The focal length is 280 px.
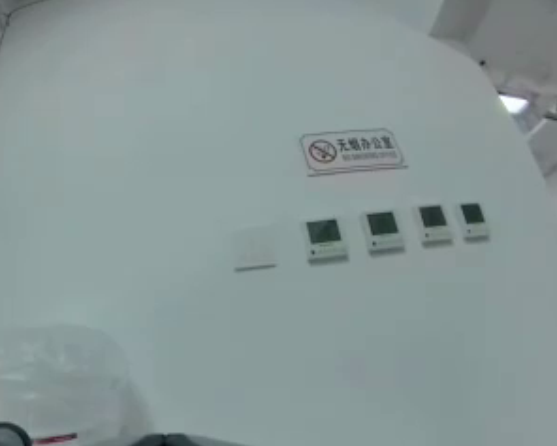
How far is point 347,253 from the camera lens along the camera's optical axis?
63.7 centimetres

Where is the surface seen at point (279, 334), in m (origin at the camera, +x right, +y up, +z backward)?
(0.011, -0.215, -0.549)

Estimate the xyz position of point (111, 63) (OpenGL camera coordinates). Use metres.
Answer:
(-0.502, 0.580, -0.831)

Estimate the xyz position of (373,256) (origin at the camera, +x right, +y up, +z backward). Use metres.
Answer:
(0.205, -0.066, -0.643)

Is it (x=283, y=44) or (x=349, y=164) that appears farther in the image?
(x=283, y=44)

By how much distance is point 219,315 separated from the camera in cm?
54.5

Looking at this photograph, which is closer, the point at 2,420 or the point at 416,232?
the point at 2,420

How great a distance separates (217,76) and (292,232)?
51.6 cm

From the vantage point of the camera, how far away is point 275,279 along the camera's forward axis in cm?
59.2

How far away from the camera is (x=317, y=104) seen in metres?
0.80

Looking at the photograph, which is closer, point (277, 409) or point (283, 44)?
point (277, 409)

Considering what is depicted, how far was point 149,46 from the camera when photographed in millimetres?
871

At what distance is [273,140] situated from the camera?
28.84 inches

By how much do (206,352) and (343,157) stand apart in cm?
55.0

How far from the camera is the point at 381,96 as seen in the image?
0.84 metres

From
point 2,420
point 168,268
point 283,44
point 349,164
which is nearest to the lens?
point 2,420

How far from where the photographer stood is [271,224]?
2.096 feet

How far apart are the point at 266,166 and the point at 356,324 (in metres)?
0.40

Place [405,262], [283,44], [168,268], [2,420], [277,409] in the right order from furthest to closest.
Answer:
[283,44] > [405,262] > [168,268] > [277,409] > [2,420]

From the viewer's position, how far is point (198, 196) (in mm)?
646

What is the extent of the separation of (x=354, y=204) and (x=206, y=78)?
0.54 meters

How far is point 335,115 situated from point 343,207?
10.48 inches

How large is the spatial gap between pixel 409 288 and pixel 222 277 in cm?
40.0
